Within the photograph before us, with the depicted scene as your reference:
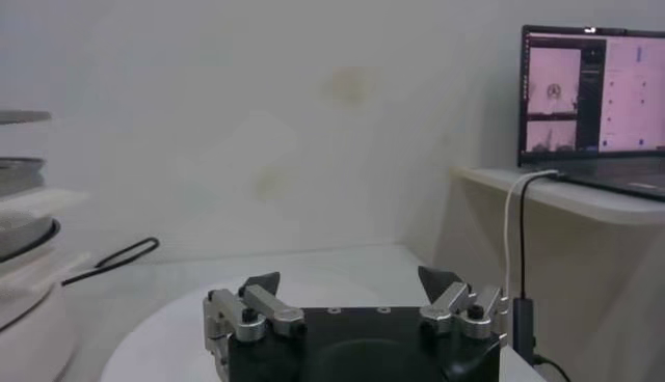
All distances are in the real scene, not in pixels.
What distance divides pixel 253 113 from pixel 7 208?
41.0 centimetres

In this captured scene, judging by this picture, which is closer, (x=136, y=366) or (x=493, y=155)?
(x=136, y=366)

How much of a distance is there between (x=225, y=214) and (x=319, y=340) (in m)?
0.553

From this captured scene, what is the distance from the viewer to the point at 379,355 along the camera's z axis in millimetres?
131

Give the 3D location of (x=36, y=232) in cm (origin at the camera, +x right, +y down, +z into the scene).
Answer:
(-28.7, 3.3, 32.6)

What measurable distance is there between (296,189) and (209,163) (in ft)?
0.555

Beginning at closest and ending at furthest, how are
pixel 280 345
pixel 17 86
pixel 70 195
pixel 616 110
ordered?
pixel 280 345 → pixel 70 195 → pixel 17 86 → pixel 616 110

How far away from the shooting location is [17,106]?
0.558 m

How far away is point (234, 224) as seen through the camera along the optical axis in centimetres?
66.2

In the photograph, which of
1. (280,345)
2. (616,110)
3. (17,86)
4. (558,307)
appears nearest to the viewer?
(280,345)

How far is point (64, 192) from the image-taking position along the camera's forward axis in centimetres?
33.1

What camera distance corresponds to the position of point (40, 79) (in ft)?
1.818

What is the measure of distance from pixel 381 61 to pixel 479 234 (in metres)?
0.444

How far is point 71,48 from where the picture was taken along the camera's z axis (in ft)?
1.803

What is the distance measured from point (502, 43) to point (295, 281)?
634 mm

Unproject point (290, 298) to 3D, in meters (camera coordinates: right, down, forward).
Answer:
(-0.065, 0.146, 0.497)

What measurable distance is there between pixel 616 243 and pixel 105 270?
110.5cm

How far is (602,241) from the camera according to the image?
0.830 m

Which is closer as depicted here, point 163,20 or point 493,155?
point 163,20

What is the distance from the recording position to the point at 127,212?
617 mm

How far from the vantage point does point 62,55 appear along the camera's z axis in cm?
55.0

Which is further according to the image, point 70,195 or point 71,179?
point 71,179

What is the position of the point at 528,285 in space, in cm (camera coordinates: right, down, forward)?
(46.8, 21.4, 82.3)
